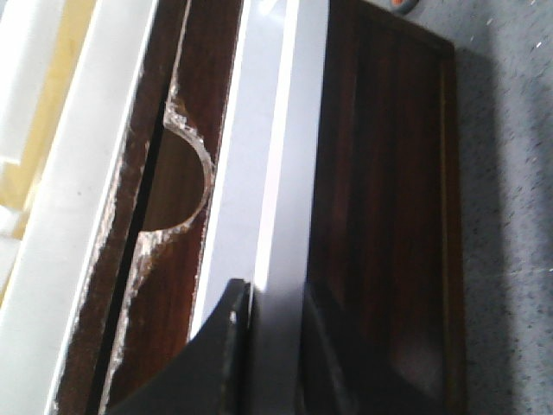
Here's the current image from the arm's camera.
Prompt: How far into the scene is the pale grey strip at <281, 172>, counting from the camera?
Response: About 0.102 meters

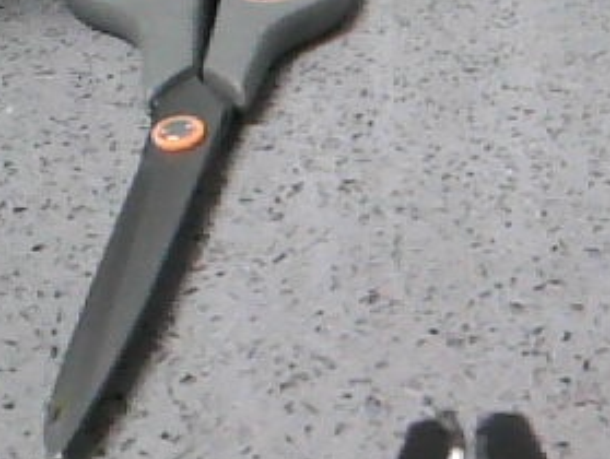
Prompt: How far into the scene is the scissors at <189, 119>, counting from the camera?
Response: About 0.235 meters

